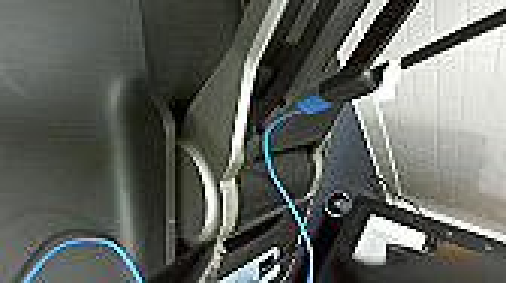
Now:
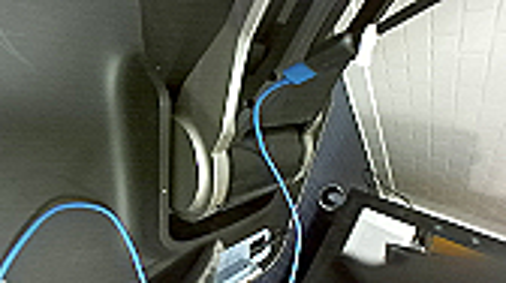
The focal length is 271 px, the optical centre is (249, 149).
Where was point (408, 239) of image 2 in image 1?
[416, 245]
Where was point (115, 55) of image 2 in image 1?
[118, 83]
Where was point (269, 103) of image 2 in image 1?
[278, 130]
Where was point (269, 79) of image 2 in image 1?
[278, 105]
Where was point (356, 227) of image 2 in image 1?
[365, 233]
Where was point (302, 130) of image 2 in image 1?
[311, 150]
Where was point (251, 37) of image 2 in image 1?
[257, 64]
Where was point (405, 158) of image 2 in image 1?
[410, 161]
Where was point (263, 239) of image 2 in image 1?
[272, 257]
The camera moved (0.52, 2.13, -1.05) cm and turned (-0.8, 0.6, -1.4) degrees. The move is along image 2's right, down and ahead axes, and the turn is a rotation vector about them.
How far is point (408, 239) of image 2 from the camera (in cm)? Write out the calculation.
In image 1: (416, 245)
Lens distortion: small
Without the rotation = (416, 245) rotated by (0.8, -0.6, 1.4) degrees = (409, 244)
Disparity in y = 244 - 239 = 5 px, too small to triangulate
Estimated depth ≈ 104.6 cm
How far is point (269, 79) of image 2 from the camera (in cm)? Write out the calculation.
In image 1: (278, 105)
Lens distortion: small
Without the rotation = (278, 105) rotated by (0.8, -0.6, 1.4) degrees = (276, 102)
Disparity in y = 102 - 79 = 23 px
Pixels from centre = 102 - 149 = -47 px
Depth = (focal length * move down - pixels from centre * move ahead) / disparity = (271 * 2.13 - (-47) * (-1.05)) / 23 = (577.23 - 49.35) / 23 = 527.88 / 23 = 23.0 cm
